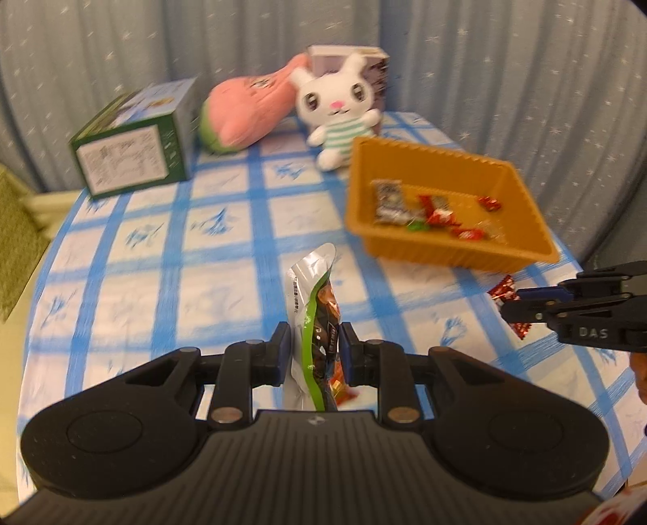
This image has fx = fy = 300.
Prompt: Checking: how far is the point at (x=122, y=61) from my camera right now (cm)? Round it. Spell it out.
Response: fifty-six centimetres

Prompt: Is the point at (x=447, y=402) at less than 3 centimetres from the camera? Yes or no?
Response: no

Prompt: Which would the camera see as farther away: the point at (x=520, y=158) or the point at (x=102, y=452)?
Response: the point at (x=520, y=158)

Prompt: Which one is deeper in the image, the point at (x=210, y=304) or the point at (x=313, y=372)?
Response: the point at (x=210, y=304)

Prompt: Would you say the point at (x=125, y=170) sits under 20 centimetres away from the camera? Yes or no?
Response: no

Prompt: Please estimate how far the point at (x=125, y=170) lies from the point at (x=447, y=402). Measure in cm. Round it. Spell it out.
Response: fifty-three centimetres

